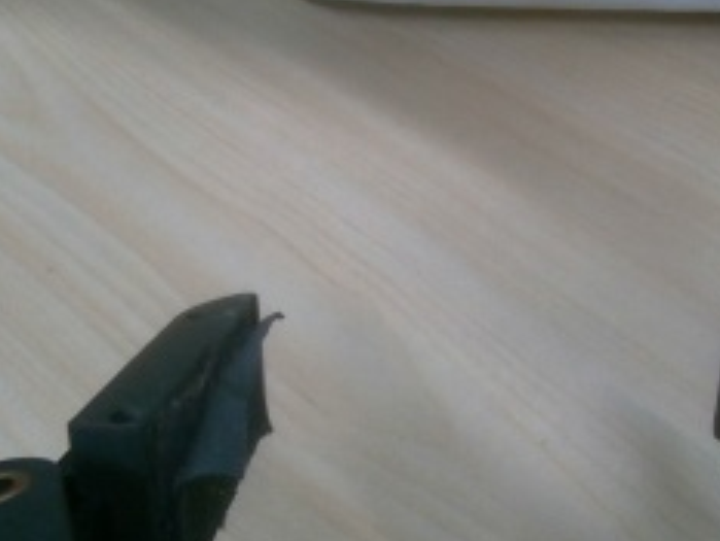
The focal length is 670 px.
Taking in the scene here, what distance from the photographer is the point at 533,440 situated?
0.118m

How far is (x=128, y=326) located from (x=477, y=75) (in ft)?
0.319

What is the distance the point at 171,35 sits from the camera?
7.17 inches

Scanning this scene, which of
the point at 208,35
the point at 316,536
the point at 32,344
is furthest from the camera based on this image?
the point at 208,35

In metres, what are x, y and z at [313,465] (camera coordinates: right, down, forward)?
(-0.008, 0.036, 0.123)

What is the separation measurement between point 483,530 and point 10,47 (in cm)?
17.1

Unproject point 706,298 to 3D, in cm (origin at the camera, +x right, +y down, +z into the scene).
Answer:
(6.9, 0.5, 12.6)

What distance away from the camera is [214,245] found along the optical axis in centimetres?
14.8

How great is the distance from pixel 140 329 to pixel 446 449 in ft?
0.220

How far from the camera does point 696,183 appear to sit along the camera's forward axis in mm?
138

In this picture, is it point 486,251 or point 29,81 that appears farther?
point 29,81

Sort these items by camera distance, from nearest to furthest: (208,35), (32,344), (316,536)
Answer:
(316,536)
(32,344)
(208,35)

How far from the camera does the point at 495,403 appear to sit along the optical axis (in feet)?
0.403

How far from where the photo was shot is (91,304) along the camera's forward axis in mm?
146

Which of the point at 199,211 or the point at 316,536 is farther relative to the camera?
the point at 199,211

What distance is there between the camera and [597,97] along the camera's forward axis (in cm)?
15.3

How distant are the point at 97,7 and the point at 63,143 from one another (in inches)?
1.83

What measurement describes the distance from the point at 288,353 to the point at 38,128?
9.1 centimetres

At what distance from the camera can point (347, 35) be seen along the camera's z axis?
0.174m

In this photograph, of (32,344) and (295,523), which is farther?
(32,344)

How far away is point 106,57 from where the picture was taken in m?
0.182

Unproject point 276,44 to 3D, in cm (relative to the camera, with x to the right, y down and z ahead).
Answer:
(-2.1, -5.7, 17.5)

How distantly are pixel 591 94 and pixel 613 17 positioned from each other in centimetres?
2.6
